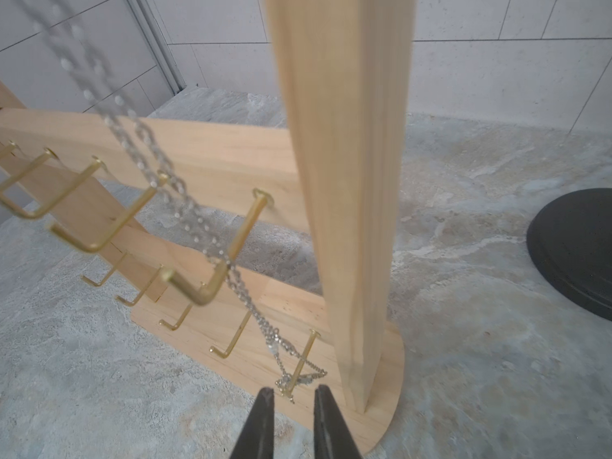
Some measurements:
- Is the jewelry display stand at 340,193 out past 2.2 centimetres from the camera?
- Yep
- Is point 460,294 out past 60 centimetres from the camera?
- Nope
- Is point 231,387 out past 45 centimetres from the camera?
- Nope
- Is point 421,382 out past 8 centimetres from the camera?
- Yep
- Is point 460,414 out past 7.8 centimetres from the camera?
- Yep
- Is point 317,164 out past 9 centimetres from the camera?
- Nope
